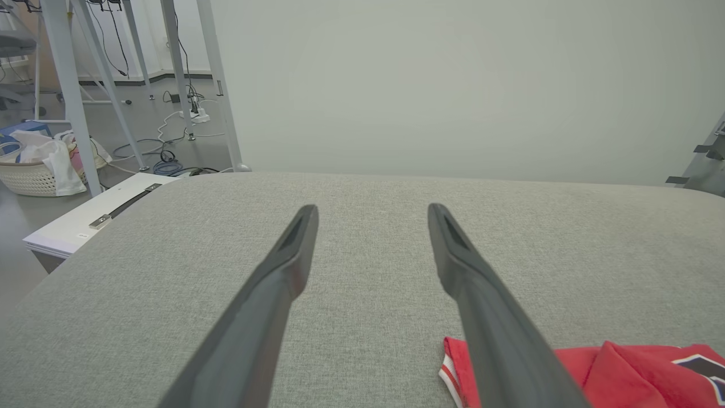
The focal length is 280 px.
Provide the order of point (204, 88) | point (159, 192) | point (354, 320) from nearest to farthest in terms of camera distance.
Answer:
1. point (354, 320)
2. point (159, 192)
3. point (204, 88)

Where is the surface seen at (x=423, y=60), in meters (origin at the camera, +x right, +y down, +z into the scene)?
(0.126, -0.300, 0.568)

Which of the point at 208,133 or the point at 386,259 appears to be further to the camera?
the point at 208,133

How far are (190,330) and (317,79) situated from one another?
1.752 feet

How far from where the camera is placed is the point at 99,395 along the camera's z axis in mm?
190

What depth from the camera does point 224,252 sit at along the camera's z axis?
0.307 meters

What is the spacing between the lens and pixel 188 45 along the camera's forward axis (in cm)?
211.3

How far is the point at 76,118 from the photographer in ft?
2.635

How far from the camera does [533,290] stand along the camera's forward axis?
274 millimetres

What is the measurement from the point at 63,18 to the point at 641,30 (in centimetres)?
136.9

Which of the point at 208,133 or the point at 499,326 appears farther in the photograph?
the point at 208,133

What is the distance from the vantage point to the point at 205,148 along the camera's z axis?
1.427 metres

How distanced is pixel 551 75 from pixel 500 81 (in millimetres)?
106

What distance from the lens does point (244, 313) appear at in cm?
6.5

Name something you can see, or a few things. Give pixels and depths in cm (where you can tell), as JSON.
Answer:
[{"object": "garment", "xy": [624, 369], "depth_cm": 19.0}, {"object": "laundry basket", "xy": [30, 166]}]

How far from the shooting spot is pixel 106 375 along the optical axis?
201 millimetres

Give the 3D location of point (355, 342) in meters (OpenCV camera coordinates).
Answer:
(-0.006, 0.113, 0.230)

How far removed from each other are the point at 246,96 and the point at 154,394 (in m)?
0.601
